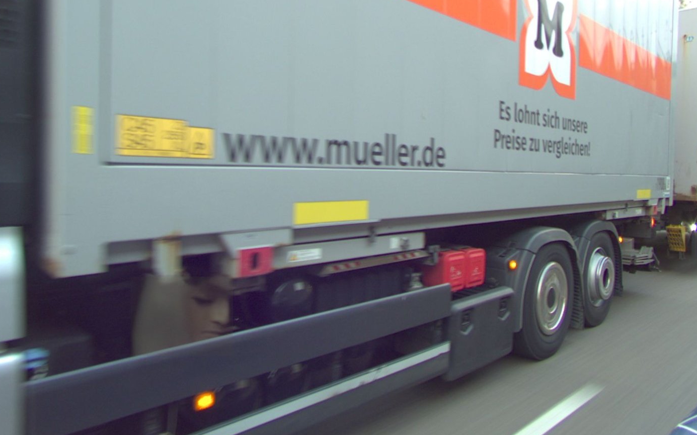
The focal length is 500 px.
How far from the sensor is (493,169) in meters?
3.56

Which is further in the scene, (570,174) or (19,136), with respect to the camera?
(570,174)

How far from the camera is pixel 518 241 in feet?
13.7

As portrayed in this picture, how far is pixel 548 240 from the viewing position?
435cm

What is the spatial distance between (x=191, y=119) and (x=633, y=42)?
542cm

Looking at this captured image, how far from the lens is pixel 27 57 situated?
58.5 inches

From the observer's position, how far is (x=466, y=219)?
134 inches

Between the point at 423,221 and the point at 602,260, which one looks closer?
the point at 423,221

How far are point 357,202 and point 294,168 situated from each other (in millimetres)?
447

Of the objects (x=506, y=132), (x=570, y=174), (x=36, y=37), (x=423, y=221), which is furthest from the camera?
(x=570, y=174)

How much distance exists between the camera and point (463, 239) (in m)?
4.51

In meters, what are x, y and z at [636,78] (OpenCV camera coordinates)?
(3.08, -1.46, 5.67)

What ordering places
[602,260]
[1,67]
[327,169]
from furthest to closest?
[602,260]
[327,169]
[1,67]

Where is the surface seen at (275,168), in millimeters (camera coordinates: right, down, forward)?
(-322, -206, 2162)

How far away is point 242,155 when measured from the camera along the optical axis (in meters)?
1.99

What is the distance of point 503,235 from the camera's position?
4300 millimetres

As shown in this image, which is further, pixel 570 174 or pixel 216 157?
pixel 570 174

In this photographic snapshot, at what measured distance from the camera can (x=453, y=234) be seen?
4799mm

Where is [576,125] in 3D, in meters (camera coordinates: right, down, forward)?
(1.93, -0.77, 4.47)

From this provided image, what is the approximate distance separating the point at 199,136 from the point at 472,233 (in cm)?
318

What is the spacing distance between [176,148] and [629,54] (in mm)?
5257

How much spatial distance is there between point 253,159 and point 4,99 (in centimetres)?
93

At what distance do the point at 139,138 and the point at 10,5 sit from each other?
0.57m
